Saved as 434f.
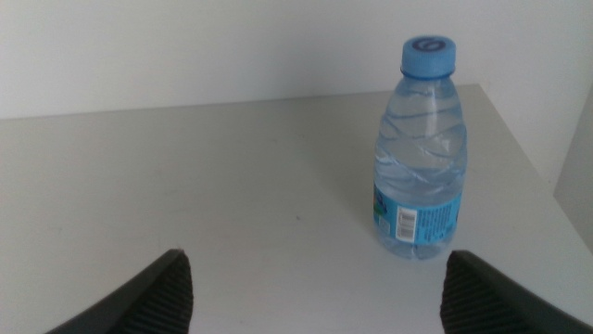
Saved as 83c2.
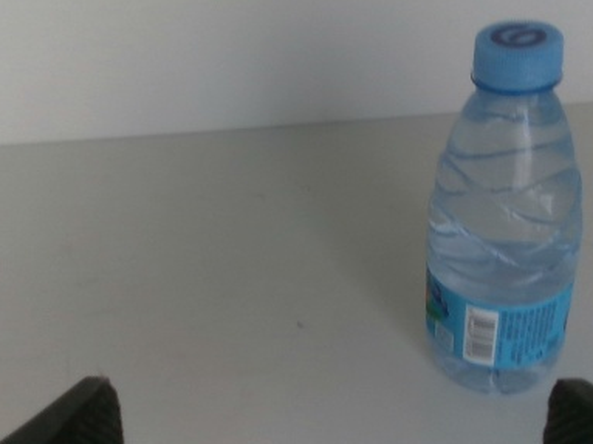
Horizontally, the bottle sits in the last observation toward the right.
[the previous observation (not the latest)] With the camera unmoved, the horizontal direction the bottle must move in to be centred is left.
